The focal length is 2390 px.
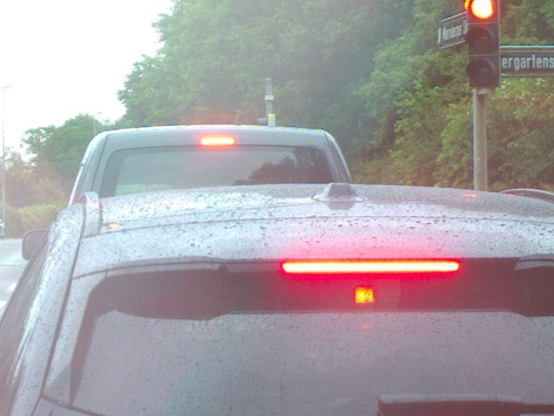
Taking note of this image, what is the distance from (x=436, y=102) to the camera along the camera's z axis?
56040 millimetres

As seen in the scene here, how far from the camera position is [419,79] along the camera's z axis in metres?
58.6

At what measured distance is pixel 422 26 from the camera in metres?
64.2

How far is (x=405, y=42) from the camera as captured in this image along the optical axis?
210 feet
